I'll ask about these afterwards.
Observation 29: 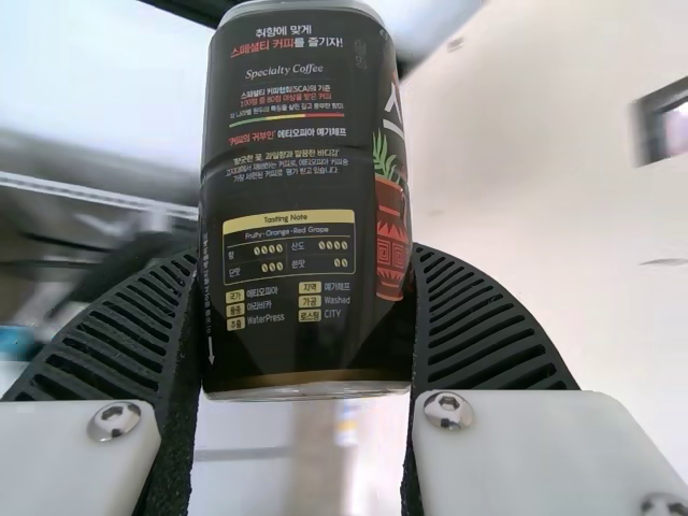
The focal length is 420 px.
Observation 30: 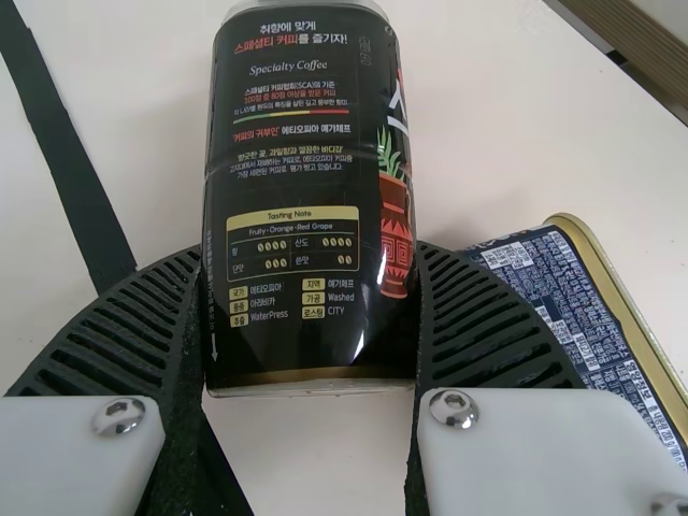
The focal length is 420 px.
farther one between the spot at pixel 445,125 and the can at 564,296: the spot at pixel 445,125
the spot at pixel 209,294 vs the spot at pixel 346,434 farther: the spot at pixel 346,434
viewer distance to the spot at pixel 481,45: 265 mm
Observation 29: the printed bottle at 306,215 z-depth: 97 mm
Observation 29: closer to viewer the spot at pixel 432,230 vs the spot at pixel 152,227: the spot at pixel 432,230
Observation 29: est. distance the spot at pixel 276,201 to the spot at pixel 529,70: 394 mm
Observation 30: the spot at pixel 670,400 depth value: 123 mm
